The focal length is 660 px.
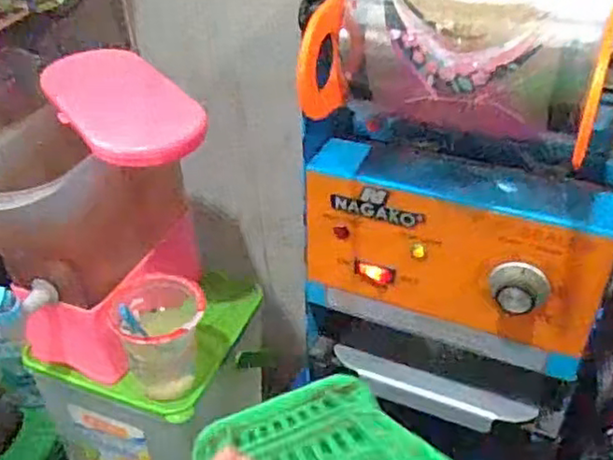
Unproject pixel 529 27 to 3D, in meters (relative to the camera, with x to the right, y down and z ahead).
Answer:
(0.106, -0.097, 0.321)

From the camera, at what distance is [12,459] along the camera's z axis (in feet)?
3.241

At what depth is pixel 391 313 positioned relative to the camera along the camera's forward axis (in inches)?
19.67

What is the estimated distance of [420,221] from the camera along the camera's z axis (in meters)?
0.441

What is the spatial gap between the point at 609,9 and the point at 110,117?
0.427 m

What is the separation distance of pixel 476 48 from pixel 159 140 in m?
0.323

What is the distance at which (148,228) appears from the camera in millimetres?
673

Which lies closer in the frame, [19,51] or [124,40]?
[19,51]

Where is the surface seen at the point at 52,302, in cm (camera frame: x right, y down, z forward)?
(-25.1, 7.2, 63.7)

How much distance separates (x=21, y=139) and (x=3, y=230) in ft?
0.411

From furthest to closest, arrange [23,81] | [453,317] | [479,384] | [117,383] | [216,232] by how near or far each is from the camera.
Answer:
[216,232]
[23,81]
[117,383]
[479,384]
[453,317]

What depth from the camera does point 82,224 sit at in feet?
1.952

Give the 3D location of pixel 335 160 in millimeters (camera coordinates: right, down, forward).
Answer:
(19, -47, 448)

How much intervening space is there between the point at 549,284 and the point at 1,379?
88.1cm

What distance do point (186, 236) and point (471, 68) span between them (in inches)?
19.85

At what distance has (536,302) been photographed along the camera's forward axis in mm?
430

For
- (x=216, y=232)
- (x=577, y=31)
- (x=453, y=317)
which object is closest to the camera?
(x=577, y=31)

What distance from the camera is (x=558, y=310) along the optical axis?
0.429m

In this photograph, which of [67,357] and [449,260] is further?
[67,357]

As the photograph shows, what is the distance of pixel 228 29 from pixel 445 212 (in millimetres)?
494

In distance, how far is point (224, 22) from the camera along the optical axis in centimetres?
81.7

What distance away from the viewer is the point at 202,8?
31.69 inches

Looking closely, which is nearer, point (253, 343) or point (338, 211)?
point (338, 211)
